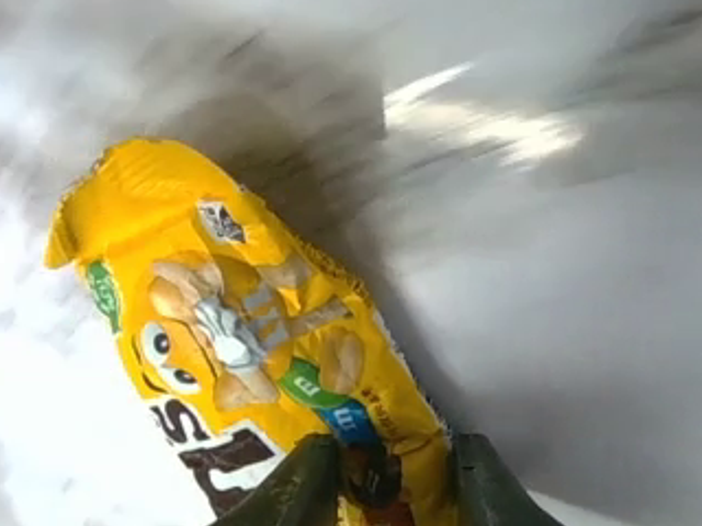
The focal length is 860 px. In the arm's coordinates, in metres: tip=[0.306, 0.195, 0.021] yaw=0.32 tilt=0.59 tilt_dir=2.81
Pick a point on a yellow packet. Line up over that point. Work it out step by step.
Yellow packet: pixel (257, 345)
Where the gripper would land: (396, 451)
Offset right in the image ≈ -0.018 m
Offset up in the image ≈ 0.023 m
Image right, in the arm's axes = (cos(yaw), sin(yaw)) = (cos(0.32), sin(0.32)) = (0.949, 0.315)
Image up, in the arm's axes = (-sin(yaw), cos(yaw)) = (-0.315, 0.949)
Move = offset right × image right + offset up × image up = -0.018 × (0.949, 0.315) + 0.023 × (-0.315, 0.949) = (-0.024, 0.016) m
New position = tip + move = (0.306, 0.195) + (-0.024, 0.016) = (0.282, 0.211) m
Distance to move = √((-0.024)² + 0.016²) = 0.029 m
Lined up before moving (within 0.02 m)? 0.029 ≥ 0.02, so no
